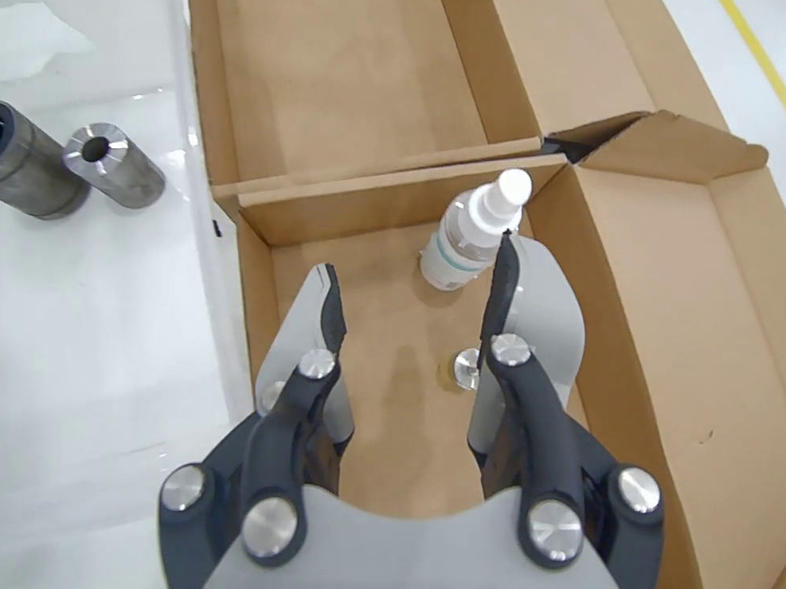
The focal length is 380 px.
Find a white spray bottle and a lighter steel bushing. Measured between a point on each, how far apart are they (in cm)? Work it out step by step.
White spray bottle: at (470, 237), depth ~ 19.1 cm
Lighter steel bushing: at (111, 165), depth ~ 22.7 cm
Offset across the image ~ 22.1 cm
Depth offset = 22.7 - 19.1 = 3.6 cm
Distance = sqrt(offset across the image**2 + depth offset**2) = sqrt(22.1**2 + 3.6**2) = 22.4 cm
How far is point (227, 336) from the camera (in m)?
0.172
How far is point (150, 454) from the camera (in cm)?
23.6
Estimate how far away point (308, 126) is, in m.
0.306
